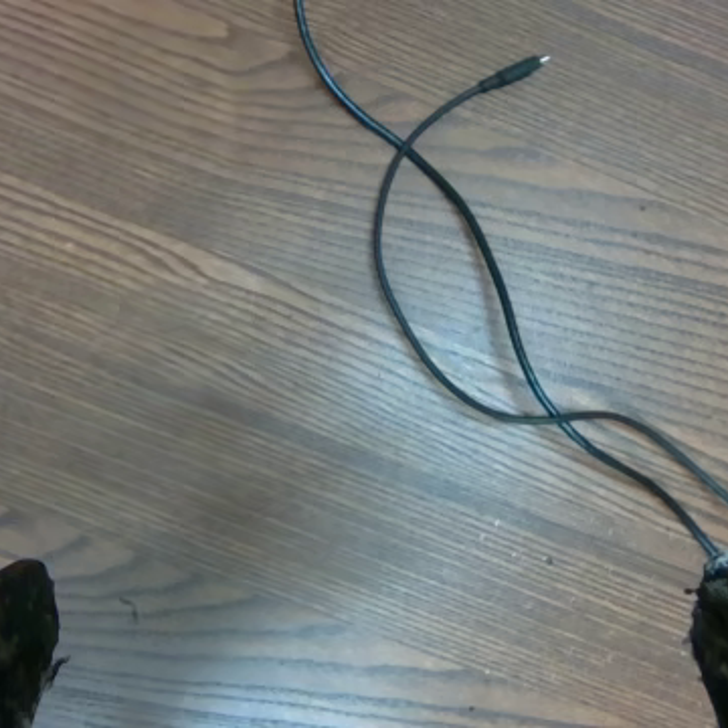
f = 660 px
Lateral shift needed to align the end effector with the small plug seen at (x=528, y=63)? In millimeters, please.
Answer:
84 millimeters to the right.
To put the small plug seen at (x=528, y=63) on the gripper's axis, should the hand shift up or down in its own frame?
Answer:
Up.
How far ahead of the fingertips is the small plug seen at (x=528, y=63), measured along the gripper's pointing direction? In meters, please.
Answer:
0.340 meters.
